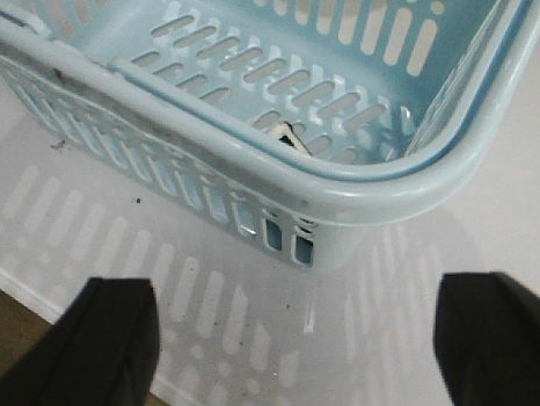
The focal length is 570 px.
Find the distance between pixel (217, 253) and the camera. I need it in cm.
~38.5 cm

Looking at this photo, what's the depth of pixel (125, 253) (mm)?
~384 mm

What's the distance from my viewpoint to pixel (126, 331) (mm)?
~95 mm

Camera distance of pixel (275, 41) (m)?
~0.455 m

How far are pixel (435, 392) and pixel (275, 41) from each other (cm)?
~28.2 cm

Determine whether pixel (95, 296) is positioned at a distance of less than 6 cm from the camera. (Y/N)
N

